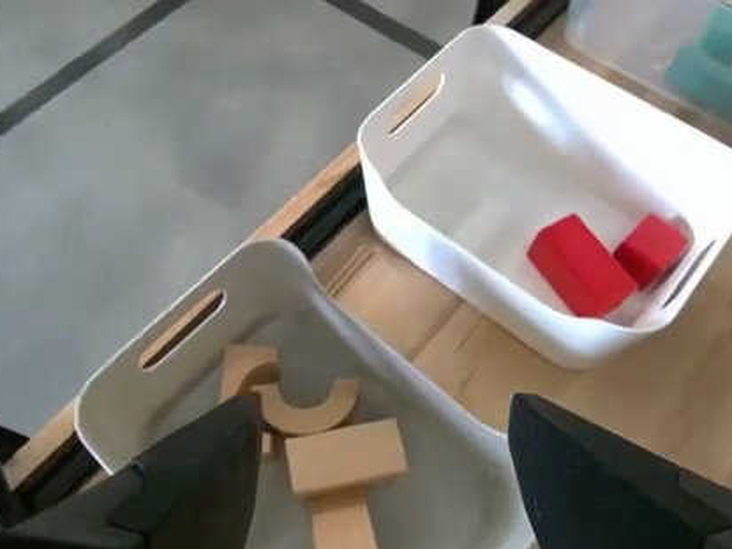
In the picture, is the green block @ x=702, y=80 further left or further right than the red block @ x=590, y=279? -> Right
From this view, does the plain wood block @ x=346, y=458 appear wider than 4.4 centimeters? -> No
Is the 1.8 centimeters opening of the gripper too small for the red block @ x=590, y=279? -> Yes
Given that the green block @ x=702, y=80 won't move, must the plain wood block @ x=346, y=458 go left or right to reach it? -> Right
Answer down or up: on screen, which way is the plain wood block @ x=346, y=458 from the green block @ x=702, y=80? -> Down
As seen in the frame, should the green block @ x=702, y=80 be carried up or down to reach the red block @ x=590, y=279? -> Down
